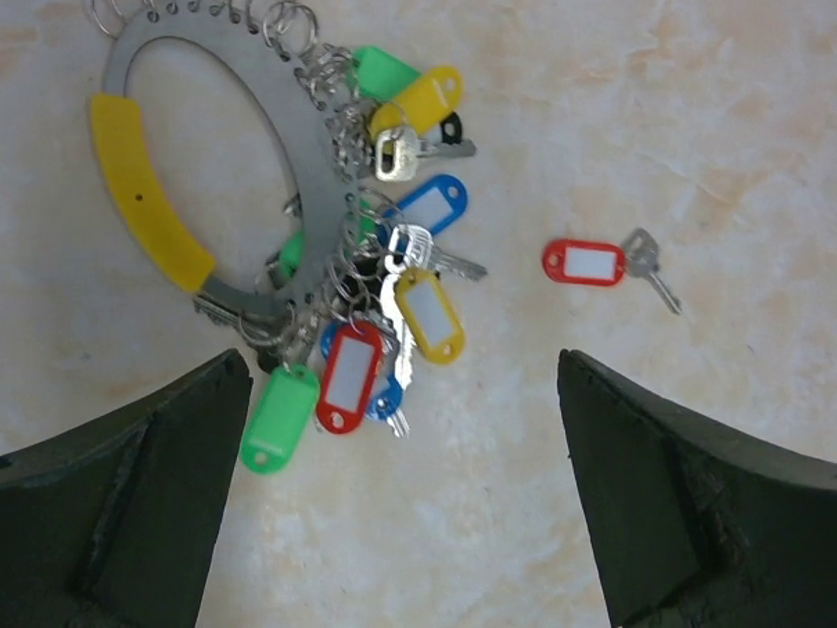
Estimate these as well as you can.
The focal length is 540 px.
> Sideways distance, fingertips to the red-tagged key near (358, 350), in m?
0.019 m to the left
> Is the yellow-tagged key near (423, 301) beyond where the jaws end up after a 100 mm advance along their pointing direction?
no
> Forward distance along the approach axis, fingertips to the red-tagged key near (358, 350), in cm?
about 4.9 cm
